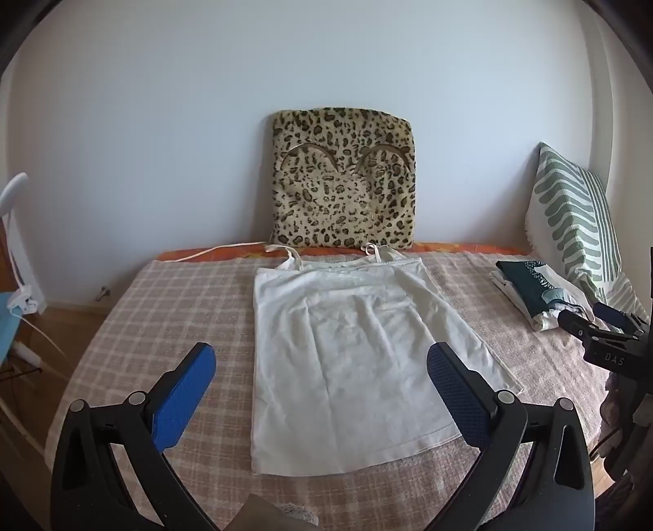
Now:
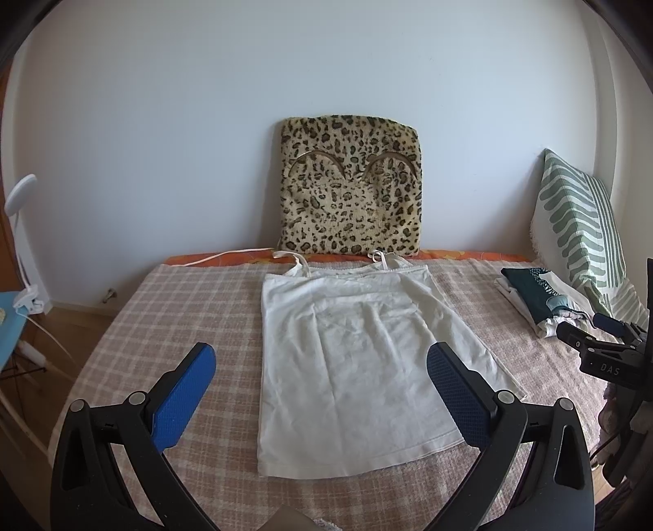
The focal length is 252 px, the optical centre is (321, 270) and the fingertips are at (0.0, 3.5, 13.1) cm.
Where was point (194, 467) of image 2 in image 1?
[188, 465]
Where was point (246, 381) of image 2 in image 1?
[239, 377]
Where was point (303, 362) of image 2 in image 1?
[296, 357]
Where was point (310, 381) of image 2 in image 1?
[304, 376]
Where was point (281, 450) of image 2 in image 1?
[275, 447]
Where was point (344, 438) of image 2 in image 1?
[339, 434]
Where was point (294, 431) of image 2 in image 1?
[288, 428]
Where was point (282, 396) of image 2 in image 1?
[275, 392]
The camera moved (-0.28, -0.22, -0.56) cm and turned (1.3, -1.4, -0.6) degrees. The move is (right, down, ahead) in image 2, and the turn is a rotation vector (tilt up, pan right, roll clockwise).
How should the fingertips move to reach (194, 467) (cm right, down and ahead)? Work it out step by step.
In image 1: (188, 465)
Lens distortion: too large to triangulate
Depth: about 19.3 cm
Right of the camera: about -14.6 cm
Down from the camera: about 22.4 cm
From the fingertips = (right, down, depth) - fingertips = (-14.6, 22.4, 19.3) - (0.0, 3.5, 13.1) = (-14.6, 18.9, 6.2) cm
If I closed now, would that point be between the fingertips? no
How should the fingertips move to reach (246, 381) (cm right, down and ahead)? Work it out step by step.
In image 1: (239, 377)
Lens distortion: too large to triangulate
Depth: about 31.1 cm
Right of the camera: about -10.4 cm
Down from the camera: about 15.2 cm
From the fingertips = (right, down, depth) - fingertips = (-10.4, 15.2, 31.1) - (0.0, 3.5, 13.1) = (-10.4, 11.7, 18.0) cm
If I closed now, would that point be between the fingertips? no
